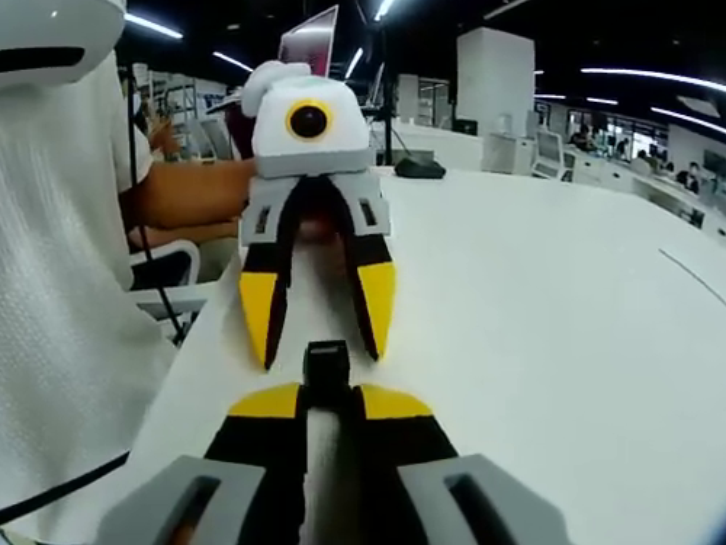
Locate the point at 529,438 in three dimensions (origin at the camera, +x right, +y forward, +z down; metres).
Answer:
(0.077, 0.111, 0.074)

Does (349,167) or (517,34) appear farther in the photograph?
(517,34)

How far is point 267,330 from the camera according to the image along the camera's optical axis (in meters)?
0.147

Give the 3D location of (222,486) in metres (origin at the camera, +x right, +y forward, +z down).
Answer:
(-0.029, 0.051, 0.047)

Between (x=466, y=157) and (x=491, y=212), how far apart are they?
1888 mm

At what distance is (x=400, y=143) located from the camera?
6.602 feet

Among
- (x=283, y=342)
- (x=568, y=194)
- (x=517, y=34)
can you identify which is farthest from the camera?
(x=517, y=34)

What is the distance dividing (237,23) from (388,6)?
2.496 metres

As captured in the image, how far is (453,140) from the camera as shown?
1.991 metres

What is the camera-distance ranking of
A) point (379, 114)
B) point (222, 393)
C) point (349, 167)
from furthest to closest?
point (379, 114) > point (349, 167) > point (222, 393)

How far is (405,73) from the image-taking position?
5094 millimetres

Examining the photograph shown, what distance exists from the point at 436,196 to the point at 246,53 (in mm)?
6016

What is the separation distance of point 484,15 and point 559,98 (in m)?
2.188

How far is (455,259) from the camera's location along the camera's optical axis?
26.3cm

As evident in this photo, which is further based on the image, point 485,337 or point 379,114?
point 379,114

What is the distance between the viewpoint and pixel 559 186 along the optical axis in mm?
601

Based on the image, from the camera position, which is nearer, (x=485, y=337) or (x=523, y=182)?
(x=485, y=337)

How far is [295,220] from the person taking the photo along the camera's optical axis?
203mm

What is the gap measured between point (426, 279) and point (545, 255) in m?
0.146

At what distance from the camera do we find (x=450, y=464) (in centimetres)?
6.3

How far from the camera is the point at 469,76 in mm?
3994

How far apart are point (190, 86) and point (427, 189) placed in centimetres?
627.5

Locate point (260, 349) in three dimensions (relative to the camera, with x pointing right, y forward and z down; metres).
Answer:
(-0.049, 0.143, 0.038)
